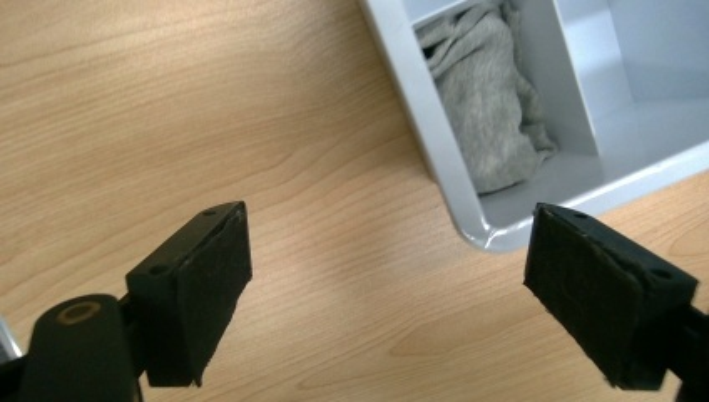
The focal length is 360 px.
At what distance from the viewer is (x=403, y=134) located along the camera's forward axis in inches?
9.55

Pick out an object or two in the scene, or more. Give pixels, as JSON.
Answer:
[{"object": "cloth", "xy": [492, 108]}]
